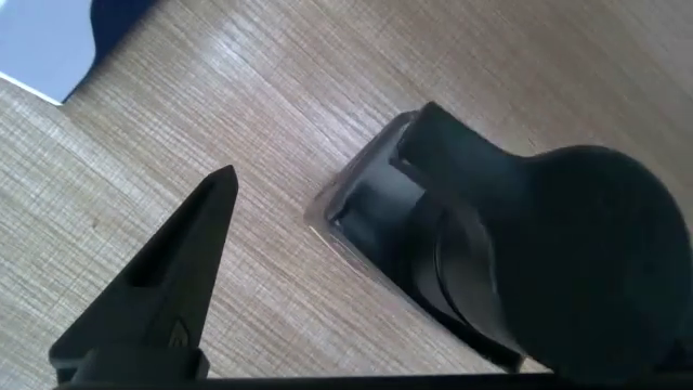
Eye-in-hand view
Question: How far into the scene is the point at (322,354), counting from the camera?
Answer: 0.178 m

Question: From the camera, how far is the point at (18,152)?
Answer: 0.150 m

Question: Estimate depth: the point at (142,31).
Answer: 0.159 m

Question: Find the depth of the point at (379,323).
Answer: 0.182 m

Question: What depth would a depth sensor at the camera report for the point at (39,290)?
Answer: 0.153 m

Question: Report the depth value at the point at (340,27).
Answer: 0.175 m

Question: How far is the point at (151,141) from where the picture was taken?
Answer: 0.160 m

